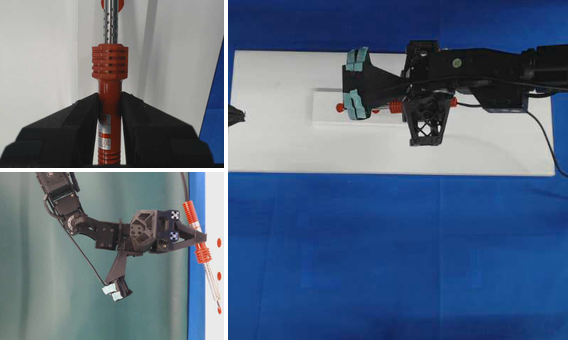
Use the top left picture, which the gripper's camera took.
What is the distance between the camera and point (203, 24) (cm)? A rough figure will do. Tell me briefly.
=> Roughly 21 cm.
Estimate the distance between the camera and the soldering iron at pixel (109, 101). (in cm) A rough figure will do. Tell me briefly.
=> It's roughly 15 cm from the lens.
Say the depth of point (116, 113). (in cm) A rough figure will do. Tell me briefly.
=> It's roughly 15 cm from the lens.
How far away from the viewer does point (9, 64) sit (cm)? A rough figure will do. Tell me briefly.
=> Around 21 cm.
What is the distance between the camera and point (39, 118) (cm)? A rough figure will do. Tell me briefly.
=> Roughly 24 cm.
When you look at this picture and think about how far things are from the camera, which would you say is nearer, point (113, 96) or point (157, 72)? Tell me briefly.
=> Point (113, 96) sits closer.
